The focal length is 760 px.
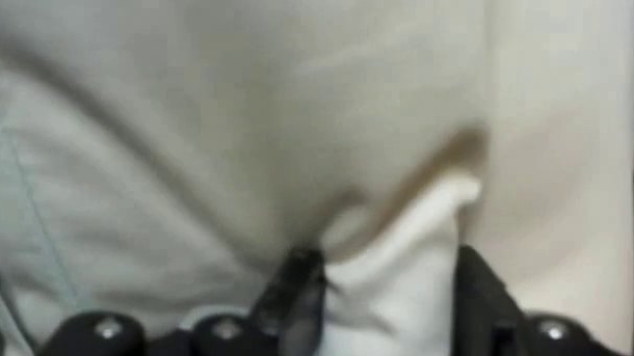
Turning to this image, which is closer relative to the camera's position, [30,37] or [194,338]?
[194,338]

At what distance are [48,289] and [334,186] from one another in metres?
0.070

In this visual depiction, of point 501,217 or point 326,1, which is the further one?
point 501,217

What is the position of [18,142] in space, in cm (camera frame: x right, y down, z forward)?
(-6.5, -0.8, 16.1)

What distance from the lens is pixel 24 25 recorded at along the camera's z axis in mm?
153

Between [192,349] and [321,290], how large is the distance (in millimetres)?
53

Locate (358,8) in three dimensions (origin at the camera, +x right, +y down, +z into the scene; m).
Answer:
(0.008, -0.035, 0.165)

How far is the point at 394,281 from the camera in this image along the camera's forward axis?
157 mm

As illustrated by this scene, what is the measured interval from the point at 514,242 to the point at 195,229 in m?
0.090

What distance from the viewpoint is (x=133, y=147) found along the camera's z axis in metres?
0.166

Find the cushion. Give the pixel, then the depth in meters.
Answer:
[218, 37], 0.161 meters

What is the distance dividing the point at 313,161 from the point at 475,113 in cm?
3.9

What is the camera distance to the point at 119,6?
15.5 centimetres

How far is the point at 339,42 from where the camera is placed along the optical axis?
16.5 cm

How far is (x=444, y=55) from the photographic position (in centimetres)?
17.4

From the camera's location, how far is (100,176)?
164 millimetres

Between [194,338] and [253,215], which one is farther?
[253,215]

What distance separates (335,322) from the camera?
0.165 meters
